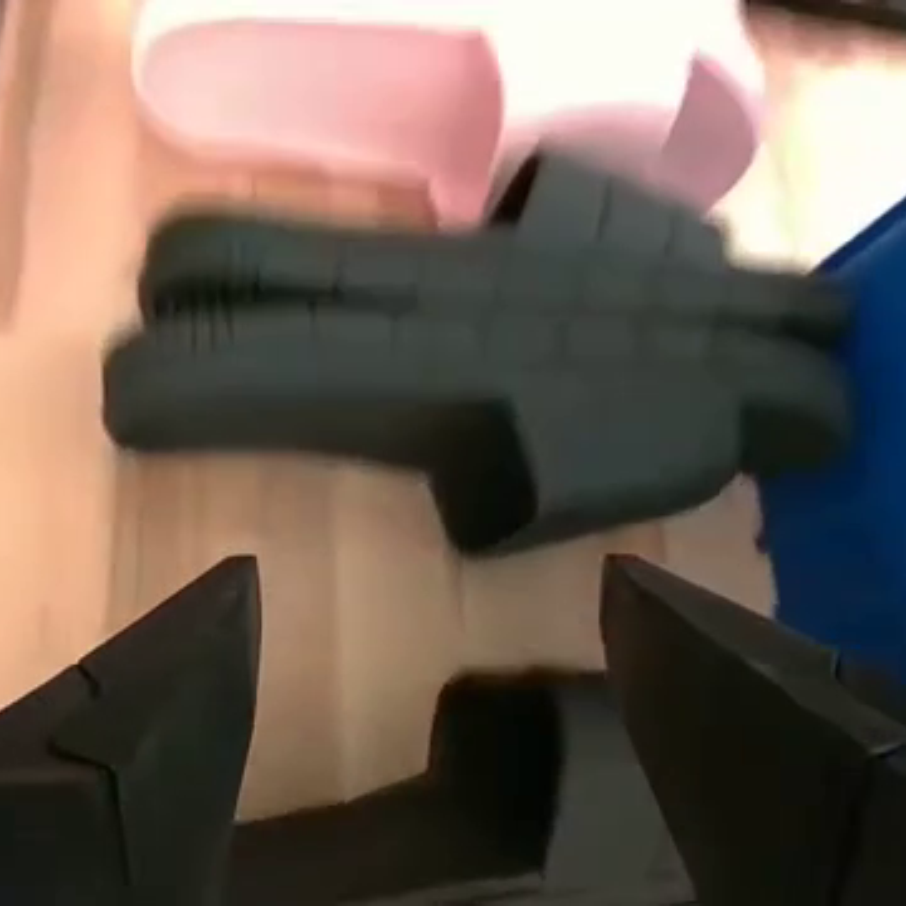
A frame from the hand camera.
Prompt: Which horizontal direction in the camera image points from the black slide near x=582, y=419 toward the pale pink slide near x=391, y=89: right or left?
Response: left

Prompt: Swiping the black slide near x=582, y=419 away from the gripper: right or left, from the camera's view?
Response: right

